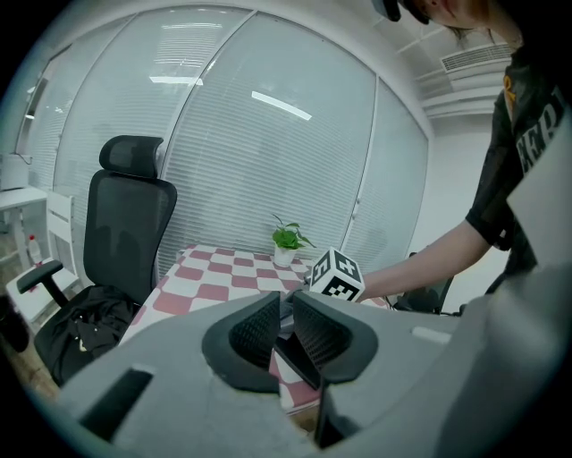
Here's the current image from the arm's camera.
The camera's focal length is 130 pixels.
Input: Depth reading at the spot at 348,145? Answer in a sentence.
Output: Along the camera's viewing axis, the spot at 348,145 is 72.7 cm out.
Input: What's the distance to the spot at 192,176 from the camera position? Answer in a sentence.
Output: The z-distance from the camera to the spot at 192,176 is 53.4 cm.
Input: How long would a straight line from the spot at 274,274 to the spot at 249,147 be? Answer in a sentence.
Output: The actual distance between the spot at 274,274 and the spot at 249,147 is close to 59.2 cm.
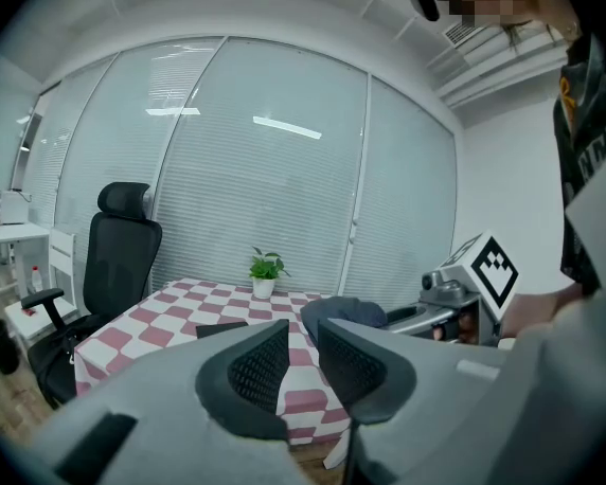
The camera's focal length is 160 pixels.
Input: Depth reading at the spot at 348,113? Answer in a sentence.
Output: Along the camera's viewing axis, the spot at 348,113 is 84.8 cm out.
Input: What's the distance to the spot at 184,239 from the camera position? Answer in a sentence.
Output: The z-distance from the camera to the spot at 184,239 is 71.8 cm.
Input: How long would a straight line from the spot at 208,301 to the spot at 184,239 be? Answer in a sentence.
Output: The actual distance between the spot at 208,301 and the spot at 184,239 is close to 38.8 cm.
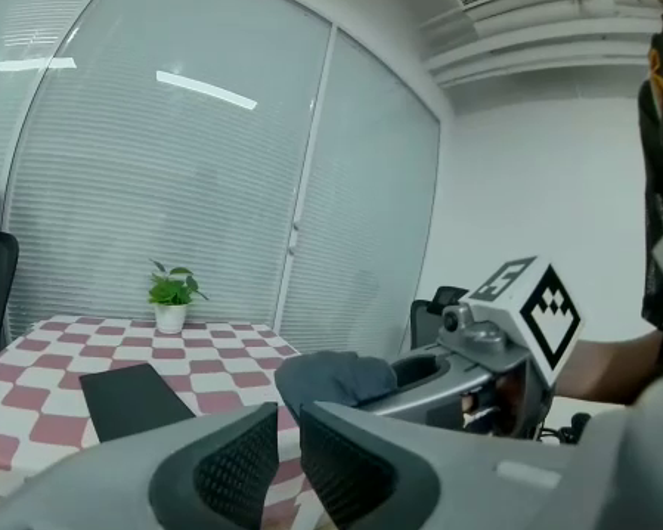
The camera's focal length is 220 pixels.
Input: Depth reading at the spot at 177,418? Answer in a sentence.
Output: Along the camera's viewing axis, the spot at 177,418 is 24.0 cm out.
Input: What's the distance to the spot at 229,309 from the camera position? Answer in a sentence.
Output: The z-distance from the camera to the spot at 229,309 is 80.3 cm.
Input: How long would a straight line from the spot at 408,207 to the spot at 138,129 be? Answer in a sentence.
Output: The actual distance between the spot at 408,207 and the spot at 138,129 is close to 145.2 cm.
